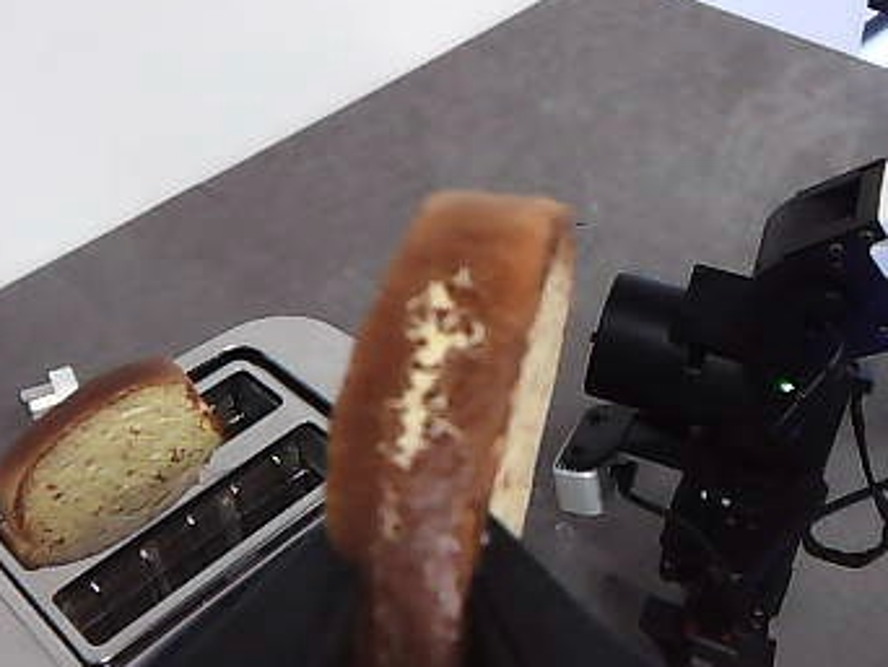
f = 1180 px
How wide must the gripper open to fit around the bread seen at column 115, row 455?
65 millimetres
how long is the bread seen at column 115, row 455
105 millimetres
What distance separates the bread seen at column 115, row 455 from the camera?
534 millimetres
